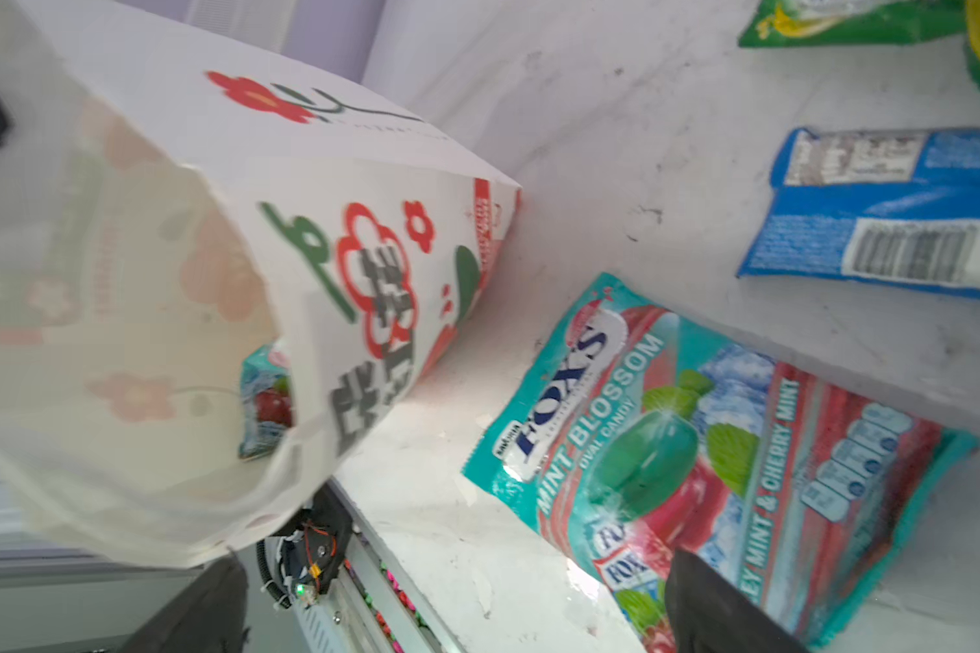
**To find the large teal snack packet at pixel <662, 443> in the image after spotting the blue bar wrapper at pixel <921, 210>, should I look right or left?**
Left.

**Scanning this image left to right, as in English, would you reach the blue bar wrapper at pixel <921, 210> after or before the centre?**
After.

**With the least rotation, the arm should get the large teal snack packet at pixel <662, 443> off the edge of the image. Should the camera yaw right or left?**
Left.

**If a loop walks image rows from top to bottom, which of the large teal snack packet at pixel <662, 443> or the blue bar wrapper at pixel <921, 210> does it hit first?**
The blue bar wrapper.

